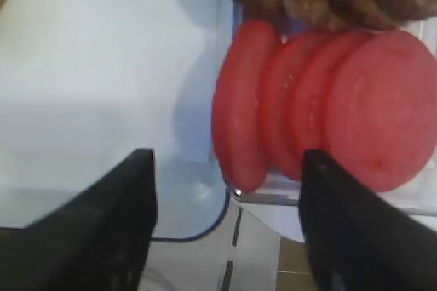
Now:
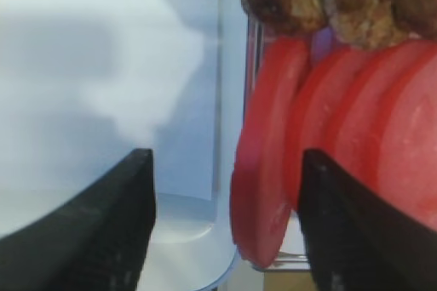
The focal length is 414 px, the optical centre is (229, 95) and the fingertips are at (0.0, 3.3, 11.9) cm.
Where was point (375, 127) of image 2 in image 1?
[325, 92]
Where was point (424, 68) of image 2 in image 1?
[360, 49]
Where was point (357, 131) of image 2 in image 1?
[311, 95]
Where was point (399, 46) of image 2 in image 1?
[342, 34]
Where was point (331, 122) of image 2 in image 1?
[292, 88]
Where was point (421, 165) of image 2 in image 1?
[365, 127]
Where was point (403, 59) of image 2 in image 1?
[344, 44]
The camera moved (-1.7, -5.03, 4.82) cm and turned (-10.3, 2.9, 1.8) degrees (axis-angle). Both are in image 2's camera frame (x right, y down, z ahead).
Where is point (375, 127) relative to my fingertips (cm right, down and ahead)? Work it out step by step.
In image 1: (325, 92)
Lens distortion: small
Without the rotation = (325, 92) rotated by (10.3, -2.9, -1.8) degrees = (303, 14)
Shift in y = 14 - 127 = -113 px
Pixels from centre = 14 - 95 = -81 px
Depth = (focal length * move down - pixels from centre * move ahead) / shift = (414 * (-5.03) - (-81) * 4.82) / (-113) = (-2082.42 - (-390.42)) / (-113) = -1692 / (-113) = 15.0 cm
Right of the camera = (x - centre x) * depth / focal length = (375 - 229) * 15.0 / 414 = 5.3 cm
Down from the camera = (y - centre y) * depth / focal length = (127 - 95) * 15.0 / 414 = 1.2 cm
From the fingertips = (right, down, depth) - fingertips = (5.3, 1.2, 15.0) - (0.0, 3.3, 11.9) = (5.3, -2.1, 3.1) cm
Between the fingers? no
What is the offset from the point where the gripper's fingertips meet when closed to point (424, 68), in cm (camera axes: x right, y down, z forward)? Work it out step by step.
In image 1: (360, 49)
Lens distortion: small
Without the rotation = (360, 49) rotated by (10.3, -2.9, -1.8) degrees = (339, -31)
Shift in y = -31 - 68 = -99 px
Pixels from centre = -31 - 95 = -126 px
Depth = (focal length * move down - pixels from centre * move ahead) / shift = (414 * (-5.03) - (-126) * 4.82) / (-99) = (-2082.42 - (-607.32)) / (-99) = -1475.1 / (-99) = 14.9 cm
Right of the camera = (x - centre x) * depth / focal length = (424 - 229) * 14.9 / 414 = 7.0 cm
Down from the camera = (y - centre y) * depth / focal length = (68 - 95) * 14.9 / 414 = -1.0 cm
From the fingertips = (right, down, depth) - fingertips = (7.0, -1.0, 14.9) - (0.0, 3.3, 11.9) = (7.0, -4.3, 3.0) cm
Between the fingers? no
